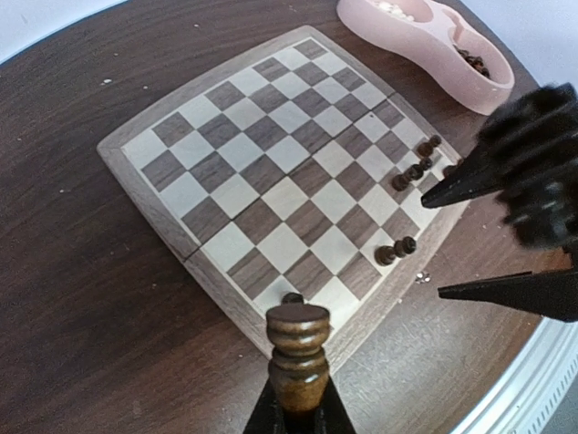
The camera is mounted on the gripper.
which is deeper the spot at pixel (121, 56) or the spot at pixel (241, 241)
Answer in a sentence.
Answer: Of the spot at pixel (121, 56) and the spot at pixel (241, 241), the more distant from the viewpoint is the spot at pixel (121, 56).
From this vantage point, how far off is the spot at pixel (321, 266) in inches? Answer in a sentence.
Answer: The depth of the spot at pixel (321, 266) is 9.5 inches.
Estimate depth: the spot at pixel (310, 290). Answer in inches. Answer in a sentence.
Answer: From the lens, the spot at pixel (310, 290) is about 9.2 inches away.
